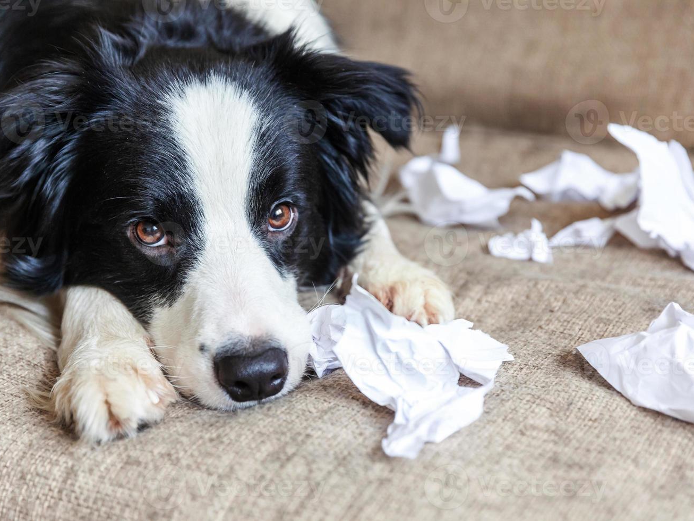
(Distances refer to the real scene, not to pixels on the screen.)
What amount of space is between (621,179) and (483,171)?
56cm

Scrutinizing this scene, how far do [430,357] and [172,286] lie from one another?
0.65 metres

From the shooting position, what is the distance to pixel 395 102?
2.11m

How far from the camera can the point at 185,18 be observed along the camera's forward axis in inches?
85.2

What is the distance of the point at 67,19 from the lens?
2.20m

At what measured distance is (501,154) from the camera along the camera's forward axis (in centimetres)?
307

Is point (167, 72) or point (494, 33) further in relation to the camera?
point (494, 33)

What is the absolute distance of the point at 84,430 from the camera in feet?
4.74

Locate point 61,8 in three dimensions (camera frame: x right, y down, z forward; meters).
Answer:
(-0.89, -0.78, 2.24)

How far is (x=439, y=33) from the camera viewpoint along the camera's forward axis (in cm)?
334

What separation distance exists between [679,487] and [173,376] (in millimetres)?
1052

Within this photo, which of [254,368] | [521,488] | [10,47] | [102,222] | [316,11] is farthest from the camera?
[316,11]

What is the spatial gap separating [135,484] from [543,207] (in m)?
1.90

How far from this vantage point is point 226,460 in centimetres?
136

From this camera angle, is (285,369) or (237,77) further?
(237,77)

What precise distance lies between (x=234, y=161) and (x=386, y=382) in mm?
655

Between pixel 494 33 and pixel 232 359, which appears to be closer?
pixel 232 359

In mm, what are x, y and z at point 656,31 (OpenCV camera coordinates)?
(1257, -932, 2941)

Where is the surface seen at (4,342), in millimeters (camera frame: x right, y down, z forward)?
(-874, 208, 1834)

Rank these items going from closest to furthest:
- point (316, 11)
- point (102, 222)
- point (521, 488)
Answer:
1. point (521, 488)
2. point (102, 222)
3. point (316, 11)

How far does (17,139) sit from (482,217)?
1.56 meters

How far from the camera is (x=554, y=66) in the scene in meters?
3.11

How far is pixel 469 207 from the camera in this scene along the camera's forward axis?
2.64m
